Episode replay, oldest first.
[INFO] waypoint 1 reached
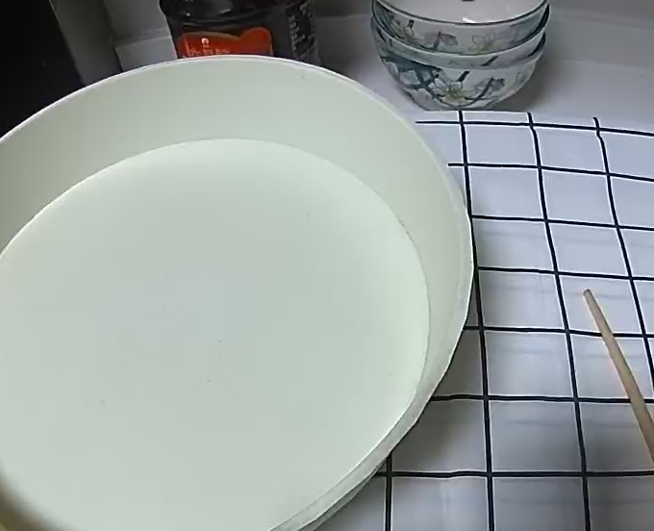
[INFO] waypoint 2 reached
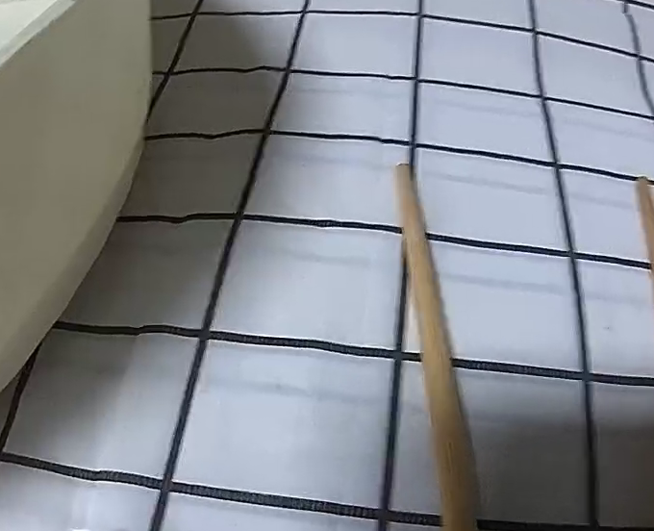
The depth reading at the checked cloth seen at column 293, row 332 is 0.142 metres.
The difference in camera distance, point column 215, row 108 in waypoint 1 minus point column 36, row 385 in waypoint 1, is 0.078 metres.
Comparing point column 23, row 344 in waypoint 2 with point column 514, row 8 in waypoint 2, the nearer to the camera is point column 23, row 344 in waypoint 2.
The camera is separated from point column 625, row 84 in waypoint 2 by 0.210 metres.
